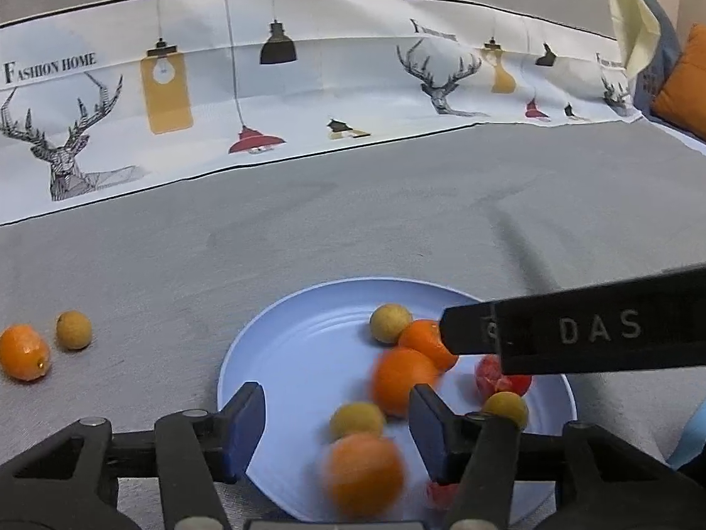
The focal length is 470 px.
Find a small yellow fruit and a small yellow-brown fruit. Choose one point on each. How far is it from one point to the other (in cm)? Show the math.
Small yellow fruit: at (71, 324), depth ≈ 27.4 cm
Small yellow-brown fruit: at (354, 417), depth ≈ 22.8 cm
Offset across the image ≈ 19.0 cm
Depth offset = 27.4 - 22.8 = 4.6 cm
Distance = sqrt(offset across the image^2 + depth offset^2) = sqrt(19.0^2 + 4.6^2) = 19.5 cm
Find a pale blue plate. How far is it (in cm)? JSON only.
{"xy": [309, 349], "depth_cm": 29.5}
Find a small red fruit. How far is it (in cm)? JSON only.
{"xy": [487, 375], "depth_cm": 25.8}
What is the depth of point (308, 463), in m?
0.226
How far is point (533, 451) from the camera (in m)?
0.089
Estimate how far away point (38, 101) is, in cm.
47.1
